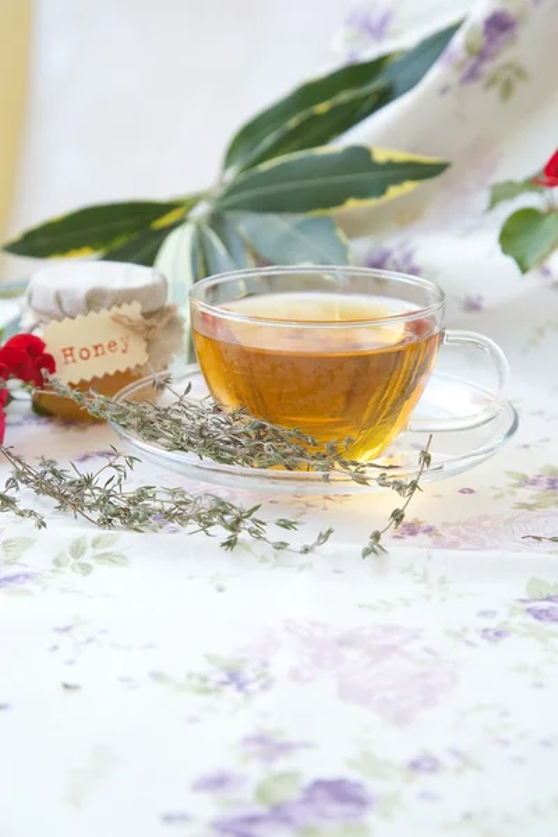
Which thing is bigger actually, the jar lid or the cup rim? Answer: The cup rim.
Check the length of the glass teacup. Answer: 114 millimetres.
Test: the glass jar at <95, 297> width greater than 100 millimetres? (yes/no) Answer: No.
